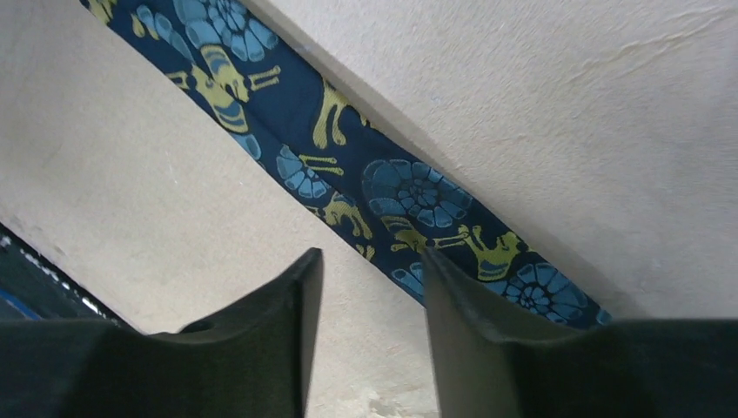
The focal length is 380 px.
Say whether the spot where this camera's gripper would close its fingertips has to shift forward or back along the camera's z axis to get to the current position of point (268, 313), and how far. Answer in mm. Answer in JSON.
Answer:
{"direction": "back", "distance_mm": 68}

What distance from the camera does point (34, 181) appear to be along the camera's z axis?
23.1 centimetres

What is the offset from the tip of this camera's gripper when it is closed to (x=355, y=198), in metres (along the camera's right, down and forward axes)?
(-0.007, -0.022, 0.003)

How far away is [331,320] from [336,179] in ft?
0.28

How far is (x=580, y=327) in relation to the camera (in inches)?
5.55

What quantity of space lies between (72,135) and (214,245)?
9.8 cm

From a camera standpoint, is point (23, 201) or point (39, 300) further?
point (39, 300)

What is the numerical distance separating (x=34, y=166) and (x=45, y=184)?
0.45 inches

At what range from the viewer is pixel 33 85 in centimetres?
19.7

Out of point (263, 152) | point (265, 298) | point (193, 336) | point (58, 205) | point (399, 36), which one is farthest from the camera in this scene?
point (58, 205)

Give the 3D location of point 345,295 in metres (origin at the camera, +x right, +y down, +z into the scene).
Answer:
(-0.016, 0.040, 0.190)

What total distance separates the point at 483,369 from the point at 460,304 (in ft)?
0.07

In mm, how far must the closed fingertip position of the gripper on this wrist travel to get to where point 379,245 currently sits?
13

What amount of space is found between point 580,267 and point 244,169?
15.1 centimetres

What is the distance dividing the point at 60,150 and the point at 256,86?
0.494 feet

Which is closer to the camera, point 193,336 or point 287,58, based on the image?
point 193,336

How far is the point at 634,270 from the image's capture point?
0.14 meters

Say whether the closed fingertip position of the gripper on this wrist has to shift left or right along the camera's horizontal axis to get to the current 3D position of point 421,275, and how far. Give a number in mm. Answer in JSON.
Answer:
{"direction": "right", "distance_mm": 21}

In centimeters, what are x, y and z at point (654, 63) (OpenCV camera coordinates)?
(8.4, -4.6, 11.3)

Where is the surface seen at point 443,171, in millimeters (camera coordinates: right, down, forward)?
(26, -17, 148)

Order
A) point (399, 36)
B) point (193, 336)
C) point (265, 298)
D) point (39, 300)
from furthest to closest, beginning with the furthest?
point (39, 300)
point (399, 36)
point (265, 298)
point (193, 336)

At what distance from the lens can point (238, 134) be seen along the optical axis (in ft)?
0.53

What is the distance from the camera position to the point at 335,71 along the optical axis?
0.473ft

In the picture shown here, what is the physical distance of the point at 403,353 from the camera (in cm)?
19.5

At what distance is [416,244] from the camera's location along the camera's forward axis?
0.15 meters

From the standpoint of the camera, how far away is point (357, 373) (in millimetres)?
213

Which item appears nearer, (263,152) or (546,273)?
(546,273)
